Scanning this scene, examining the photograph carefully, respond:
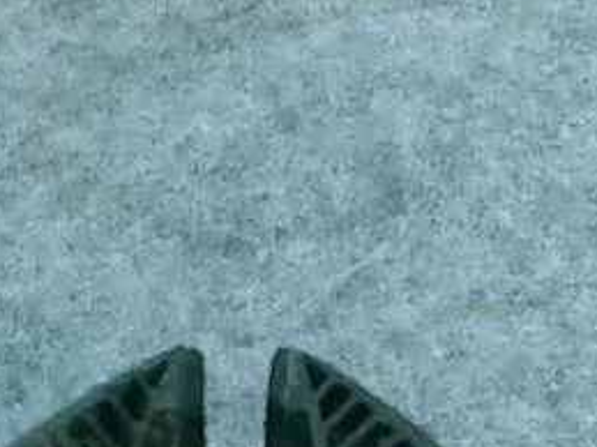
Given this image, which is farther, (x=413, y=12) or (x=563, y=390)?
(x=413, y=12)

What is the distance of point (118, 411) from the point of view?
11.1 cm

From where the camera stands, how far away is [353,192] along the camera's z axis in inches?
7.22

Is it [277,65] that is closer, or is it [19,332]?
[19,332]

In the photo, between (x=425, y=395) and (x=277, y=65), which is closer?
(x=425, y=395)

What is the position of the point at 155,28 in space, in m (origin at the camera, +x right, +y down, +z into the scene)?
(-0.027, -0.037, 0.196)

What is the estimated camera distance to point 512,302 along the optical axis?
0.577 feet

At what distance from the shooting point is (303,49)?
0.195 metres

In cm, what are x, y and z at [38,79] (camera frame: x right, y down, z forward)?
(-4.8, -2.7, 19.0)

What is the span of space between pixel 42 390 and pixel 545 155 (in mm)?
96

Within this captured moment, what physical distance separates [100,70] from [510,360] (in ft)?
0.295

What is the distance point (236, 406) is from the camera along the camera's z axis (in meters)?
0.168

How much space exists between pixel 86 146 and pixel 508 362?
0.269ft

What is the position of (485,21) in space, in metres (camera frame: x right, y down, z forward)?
(0.036, -0.039, 0.199)

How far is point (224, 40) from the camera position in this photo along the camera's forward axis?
7.69 inches

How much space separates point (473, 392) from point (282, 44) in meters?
0.073

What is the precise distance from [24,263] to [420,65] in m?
0.081

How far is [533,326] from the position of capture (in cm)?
17.5

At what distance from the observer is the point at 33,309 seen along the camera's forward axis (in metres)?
0.172

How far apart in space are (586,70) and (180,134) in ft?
0.252

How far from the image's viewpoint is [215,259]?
0.177 m
